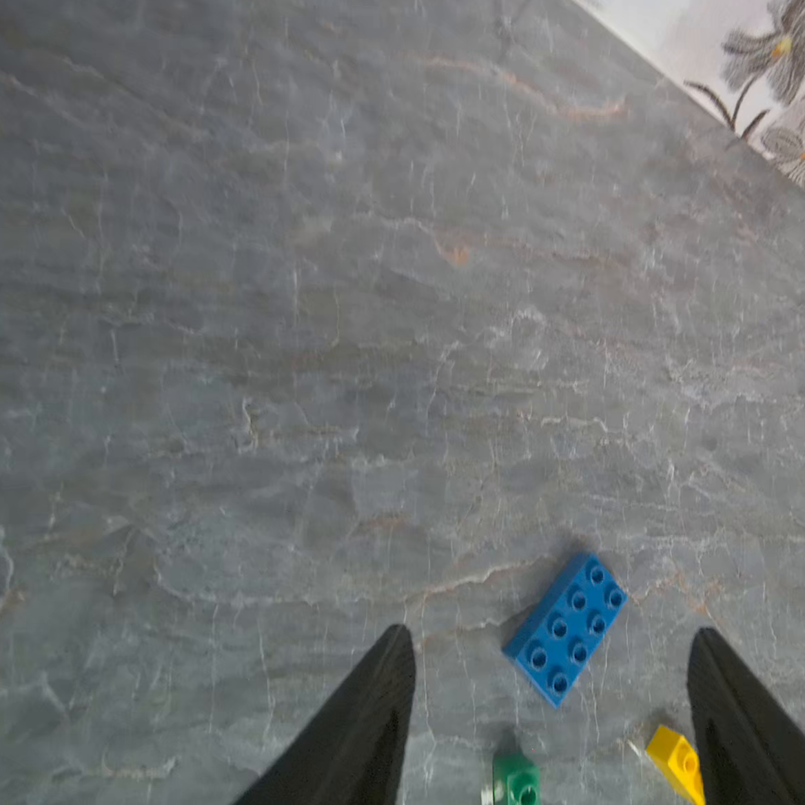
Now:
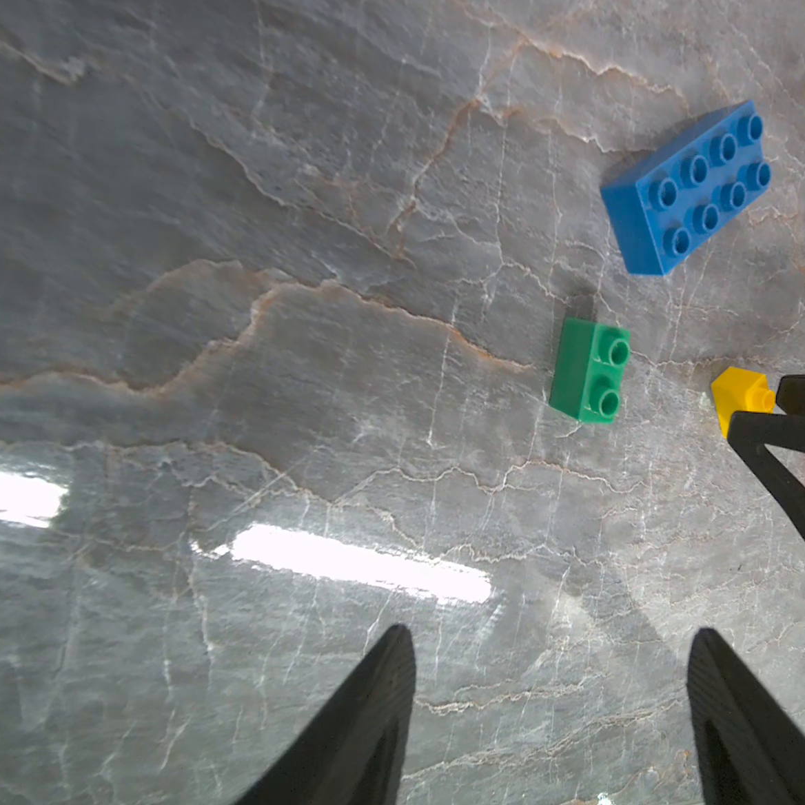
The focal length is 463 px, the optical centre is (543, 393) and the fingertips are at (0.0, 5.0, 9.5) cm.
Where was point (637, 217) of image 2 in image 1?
[525, 674]
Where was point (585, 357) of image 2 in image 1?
out of view
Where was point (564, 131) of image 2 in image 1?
[466, 629]
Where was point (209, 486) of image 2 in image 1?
out of view
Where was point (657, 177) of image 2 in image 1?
[530, 647]
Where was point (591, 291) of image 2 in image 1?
[511, 727]
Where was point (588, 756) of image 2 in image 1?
out of view
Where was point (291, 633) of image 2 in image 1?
out of view
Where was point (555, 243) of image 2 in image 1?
[474, 707]
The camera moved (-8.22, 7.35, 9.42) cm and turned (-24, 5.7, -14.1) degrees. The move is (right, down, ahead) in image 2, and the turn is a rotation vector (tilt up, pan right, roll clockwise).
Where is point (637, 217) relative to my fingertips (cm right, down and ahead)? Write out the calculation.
In image 1: (525, 674)
Lens distortion: small, but non-square pixels can throw off triangulation
Depth by eye ≈ 15.5 cm
Right of the camera ≈ 3.1 cm
Down from the camera ≈ -5.5 cm
From the fingertips = (right, down, depth) - fingertips = (3.1, -5.5, 15.5) - (0.0, 5.0, 9.5) = (3.1, -10.5, 6.0) cm
Is that point where the fingertips would close? no
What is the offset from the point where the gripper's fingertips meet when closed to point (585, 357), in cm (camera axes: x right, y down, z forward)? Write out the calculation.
In image 1: out of view, so can't triangulate
Depth by eye ≈ 15.3 cm
Right of the camera = (x - centre x) × depth / focal length = (585 - 543) × 15.3 / 463 = 1.4 cm
Down from the camera = (y - centre y) × depth / focal length = (357 - 393) × 15.3 / 463 = -1.2 cm
From the fingertips = (right, down, depth) - fingertips = (1.4, -1.2, 15.3) - (0.0, 5.0, 9.5) = (1.4, -6.2, 5.8) cm
Is that point where the fingertips would close? no
